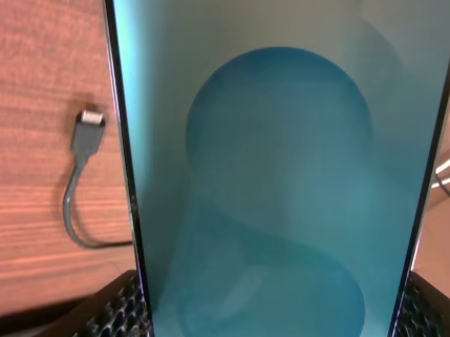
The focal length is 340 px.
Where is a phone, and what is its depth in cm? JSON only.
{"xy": [283, 75], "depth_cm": 6.8}
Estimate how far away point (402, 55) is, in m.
0.07
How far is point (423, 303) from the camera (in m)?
0.07
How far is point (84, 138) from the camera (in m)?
0.16
